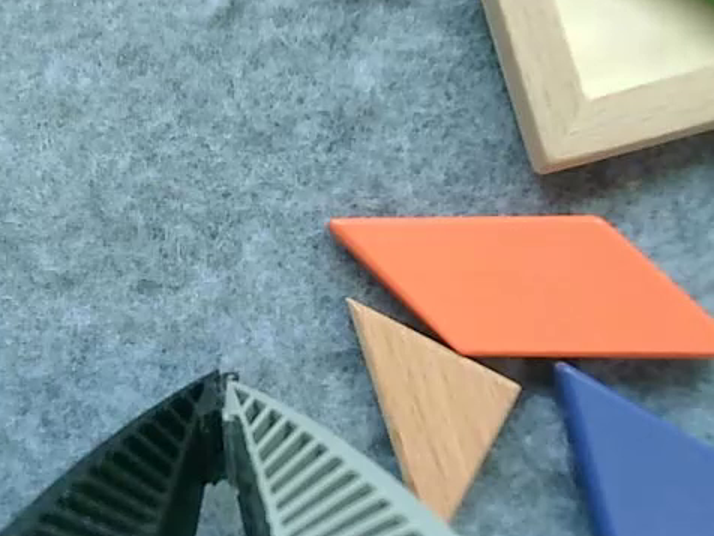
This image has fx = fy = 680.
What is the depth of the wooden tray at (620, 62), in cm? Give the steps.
Real size ≈ 3.8 cm
Edges: (499, 55), (700, 0)
Size in the image = √((700 - 499)² + (55 - 0)²) = 208 px
Depth = focal length · real size / size in the image = 680 · 3.8 / 208 = 12.4 cm
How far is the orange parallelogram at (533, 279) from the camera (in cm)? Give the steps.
Real size ≈ 2.5 cm
Edges: (533, 216), (533, 356)
Size in the image = 356 - 216 = 140 px
Depth = focal length · real size / size in the image = 680 · 2.5 / 140 = 12.1 cm
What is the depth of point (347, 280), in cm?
13.3
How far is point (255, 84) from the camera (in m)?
0.14
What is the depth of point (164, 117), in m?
0.14
